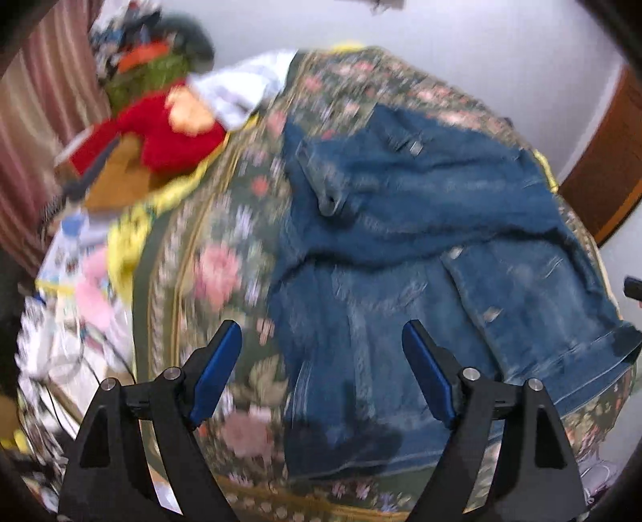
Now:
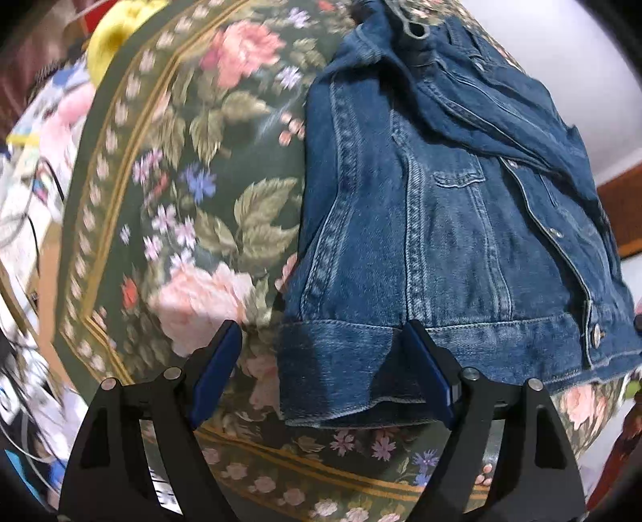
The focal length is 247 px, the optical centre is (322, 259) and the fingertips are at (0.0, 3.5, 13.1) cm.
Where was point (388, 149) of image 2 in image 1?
[332, 311]
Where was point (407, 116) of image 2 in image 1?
[349, 267]
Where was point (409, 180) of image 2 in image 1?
[352, 328]
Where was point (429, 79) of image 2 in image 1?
[362, 214]
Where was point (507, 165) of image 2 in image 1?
[447, 259]
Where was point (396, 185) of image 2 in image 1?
[343, 336]
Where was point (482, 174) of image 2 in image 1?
[423, 283]
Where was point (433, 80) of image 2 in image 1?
[366, 212]
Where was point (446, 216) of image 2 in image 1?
[383, 345]
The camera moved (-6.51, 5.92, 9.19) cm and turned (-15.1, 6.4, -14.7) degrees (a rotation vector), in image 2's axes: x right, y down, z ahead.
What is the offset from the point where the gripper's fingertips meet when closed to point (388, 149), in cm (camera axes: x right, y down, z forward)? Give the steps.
In image 1: (332, 311)
Lens distortion: too large to triangulate
Depth by eye ~ 14.4 cm
Right of the camera ~ 4.3 cm
Down from the camera ~ -7.1 cm
Offset = (right, down, depth) - fingertips = (4.3, -7.1, 14.4) - (0.0, 3.5, 13.1) = (4.3, -10.6, 1.3) cm
Would closing now pinch that exact spot? no
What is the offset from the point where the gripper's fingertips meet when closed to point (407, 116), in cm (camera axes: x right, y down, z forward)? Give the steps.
In image 1: (349, 267)
Lens distortion: too large to triangulate
Depth by eye ~ 16.9 cm
Right of the camera ~ 7.0 cm
Down from the camera ~ -11.7 cm
Offset = (right, down, depth) - fingertips = (7.0, -11.7, 16.9) - (0.0, 3.5, 13.1) = (7.0, -15.2, 3.8) cm
Would closing now pinch that exact spot? no
